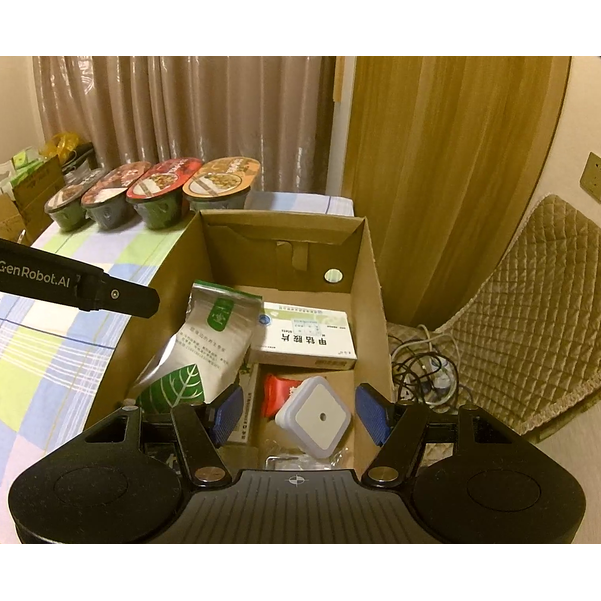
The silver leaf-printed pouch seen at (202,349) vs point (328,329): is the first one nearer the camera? Yes.
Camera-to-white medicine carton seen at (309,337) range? 32.8cm.
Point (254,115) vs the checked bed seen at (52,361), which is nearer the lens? The checked bed seen at (52,361).
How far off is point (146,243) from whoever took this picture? 50.6cm.
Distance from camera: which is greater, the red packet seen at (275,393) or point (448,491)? The red packet seen at (275,393).
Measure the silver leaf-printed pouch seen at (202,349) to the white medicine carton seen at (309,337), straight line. 12.7cm.
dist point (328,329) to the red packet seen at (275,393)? 9.9cm.
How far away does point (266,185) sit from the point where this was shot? 148.3cm.
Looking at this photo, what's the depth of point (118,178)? 53.8cm.
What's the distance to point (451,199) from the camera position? 61.0cm.
